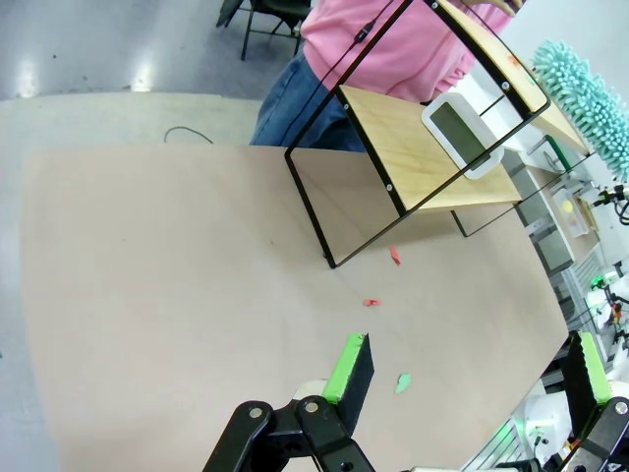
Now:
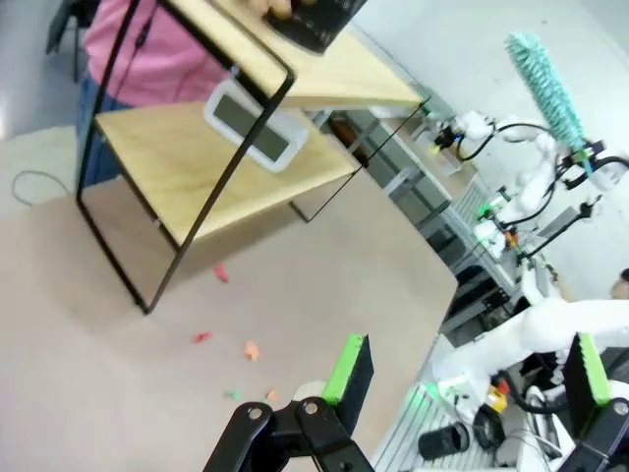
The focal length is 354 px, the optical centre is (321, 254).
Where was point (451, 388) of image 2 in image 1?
[536, 429]
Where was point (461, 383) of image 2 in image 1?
[547, 426]
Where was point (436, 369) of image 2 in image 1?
[529, 407]
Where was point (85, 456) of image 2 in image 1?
[245, 370]
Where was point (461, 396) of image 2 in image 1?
[541, 440]
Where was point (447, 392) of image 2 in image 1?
[531, 432]
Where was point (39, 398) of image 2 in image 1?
[218, 306]
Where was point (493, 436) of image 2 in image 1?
out of view
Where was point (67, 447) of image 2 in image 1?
[230, 357]
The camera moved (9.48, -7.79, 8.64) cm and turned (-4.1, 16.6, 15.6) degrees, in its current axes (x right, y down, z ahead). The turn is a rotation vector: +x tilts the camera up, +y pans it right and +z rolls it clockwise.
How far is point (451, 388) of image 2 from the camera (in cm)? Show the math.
In image 1: (536, 429)
Lens distortion: too large to triangulate
Estimated depth ≈ 78.1 cm
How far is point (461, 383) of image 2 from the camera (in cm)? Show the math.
In image 1: (547, 426)
Lens distortion: too large to triangulate
Estimated depth ≈ 76.9 cm
